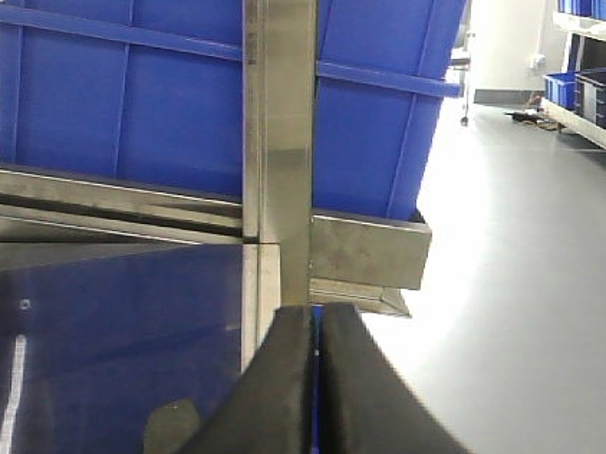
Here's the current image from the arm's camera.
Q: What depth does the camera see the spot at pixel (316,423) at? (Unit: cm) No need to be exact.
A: 11 centimeters
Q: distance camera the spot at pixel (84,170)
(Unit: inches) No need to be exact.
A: 30 inches
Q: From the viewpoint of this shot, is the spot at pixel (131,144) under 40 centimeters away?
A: No
